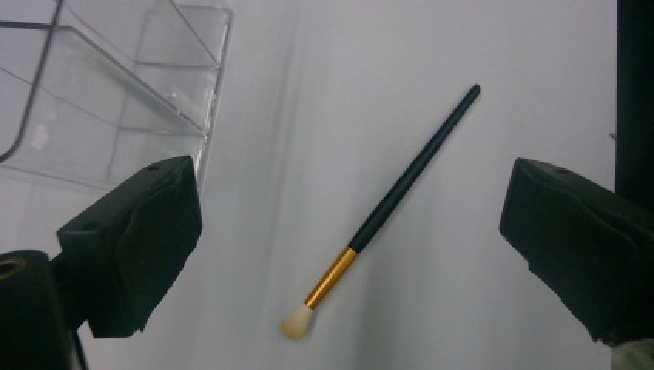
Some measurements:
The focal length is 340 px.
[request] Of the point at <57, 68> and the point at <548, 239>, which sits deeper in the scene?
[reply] the point at <57, 68>
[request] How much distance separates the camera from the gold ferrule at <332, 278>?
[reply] 0.167 metres
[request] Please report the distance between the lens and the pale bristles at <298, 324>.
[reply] 0.164 metres
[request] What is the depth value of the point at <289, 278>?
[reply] 0.174 metres
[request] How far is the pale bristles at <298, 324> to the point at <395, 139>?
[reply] 0.108 metres
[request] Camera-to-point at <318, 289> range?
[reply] 0.167 metres
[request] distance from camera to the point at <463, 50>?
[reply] 0.188 metres
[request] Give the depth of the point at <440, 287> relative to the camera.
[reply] 0.165 metres
